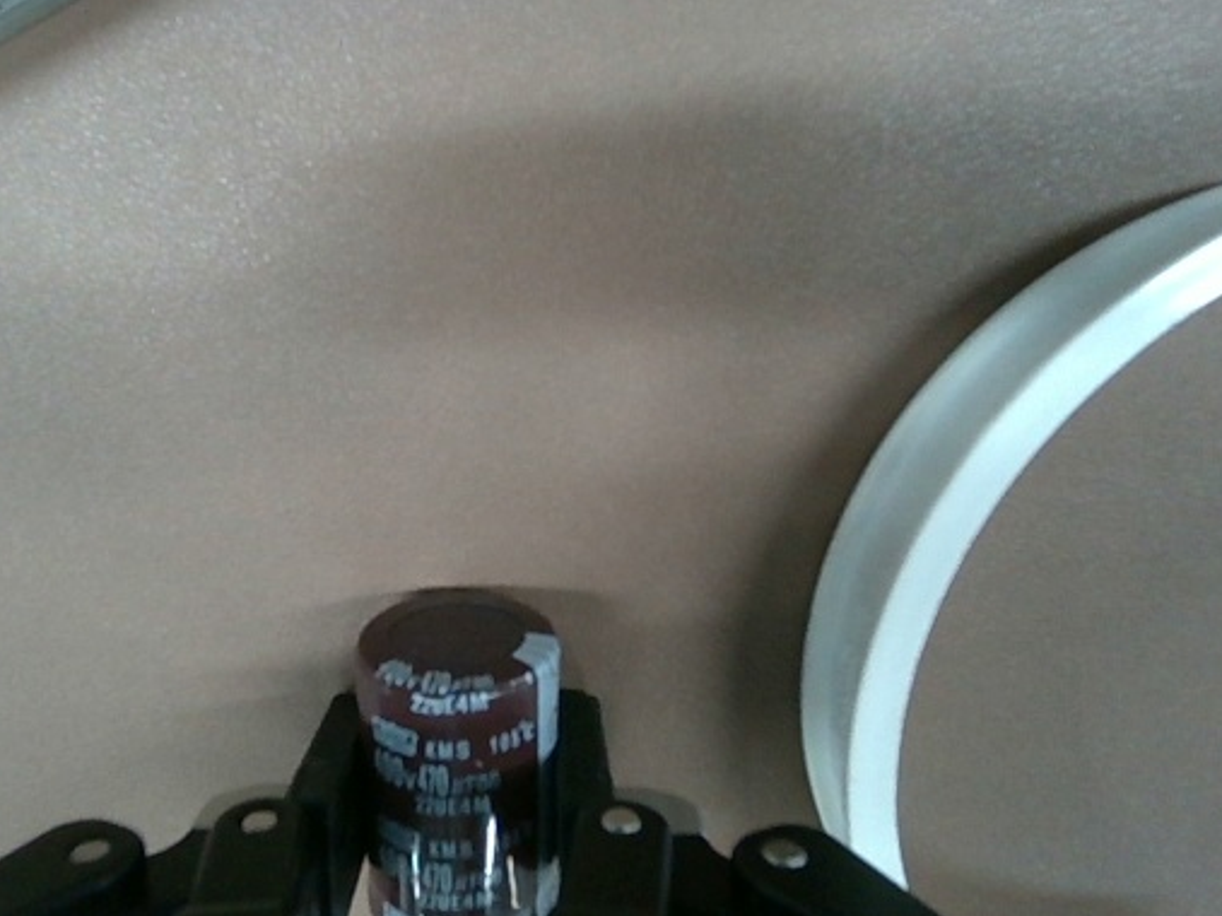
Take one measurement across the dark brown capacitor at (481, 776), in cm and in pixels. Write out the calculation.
Physical size ≈ 2.6 cm
Opposite edges: (374, 776), (553, 776)
Size in the image = 553 - 374 = 179 px
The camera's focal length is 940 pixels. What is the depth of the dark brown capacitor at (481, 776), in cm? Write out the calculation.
Distance = focal length × physical size / size in the image = 940 × 2.6 / 179 = 13.7 cm
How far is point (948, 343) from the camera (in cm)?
14.1
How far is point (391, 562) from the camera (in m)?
0.152
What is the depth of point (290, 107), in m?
0.135
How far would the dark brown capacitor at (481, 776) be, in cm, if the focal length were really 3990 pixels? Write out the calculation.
Distance = focal length × physical size / size in the image = 3990 × 2.6 / 179 = 58.0 cm
